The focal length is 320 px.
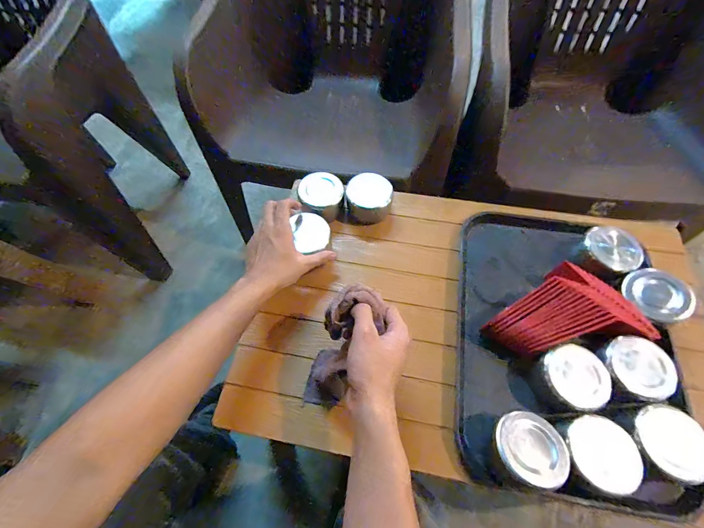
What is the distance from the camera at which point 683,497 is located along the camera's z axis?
0.38m

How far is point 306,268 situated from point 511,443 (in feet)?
1.13

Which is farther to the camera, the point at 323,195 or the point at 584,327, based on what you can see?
the point at 323,195

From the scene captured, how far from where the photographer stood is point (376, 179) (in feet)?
1.85

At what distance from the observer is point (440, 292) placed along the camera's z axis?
0.52m

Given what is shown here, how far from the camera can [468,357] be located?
1.497ft

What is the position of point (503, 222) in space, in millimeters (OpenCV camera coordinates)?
(270, -73, 575)

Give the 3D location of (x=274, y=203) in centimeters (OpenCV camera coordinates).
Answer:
(-11.9, -9.3, 49.9)

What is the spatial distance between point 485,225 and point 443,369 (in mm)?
261

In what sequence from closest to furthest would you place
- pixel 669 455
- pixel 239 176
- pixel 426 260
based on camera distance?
pixel 669 455 < pixel 426 260 < pixel 239 176

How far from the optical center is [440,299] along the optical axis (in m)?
0.51

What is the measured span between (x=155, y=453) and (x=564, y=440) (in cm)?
44.1

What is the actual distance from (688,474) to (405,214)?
488 mm

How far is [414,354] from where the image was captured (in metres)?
0.48

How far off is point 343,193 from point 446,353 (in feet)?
1.04

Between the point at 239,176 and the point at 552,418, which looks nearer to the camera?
the point at 552,418

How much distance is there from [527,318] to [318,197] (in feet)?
1.23

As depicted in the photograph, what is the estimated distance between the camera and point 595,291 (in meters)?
0.45

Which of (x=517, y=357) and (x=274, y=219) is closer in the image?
(x=517, y=357)

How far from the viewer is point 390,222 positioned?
59.6 centimetres

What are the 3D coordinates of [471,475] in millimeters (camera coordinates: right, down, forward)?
(150, 266, 406)

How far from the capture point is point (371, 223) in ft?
1.96

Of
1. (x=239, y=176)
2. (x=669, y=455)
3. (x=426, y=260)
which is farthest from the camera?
(x=239, y=176)
